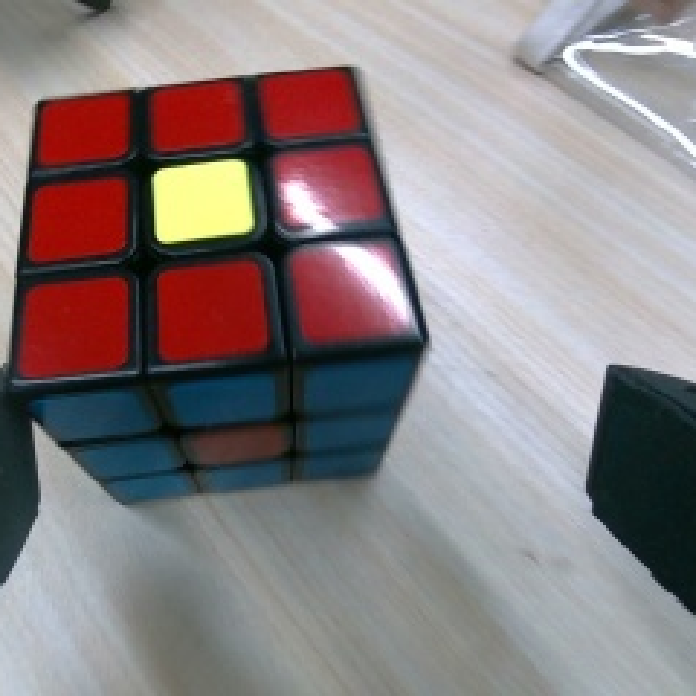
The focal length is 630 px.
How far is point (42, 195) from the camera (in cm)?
9.7
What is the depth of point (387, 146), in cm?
17.5
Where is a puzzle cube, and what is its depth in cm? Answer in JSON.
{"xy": [221, 334], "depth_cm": 8.4}
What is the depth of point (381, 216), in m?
0.091
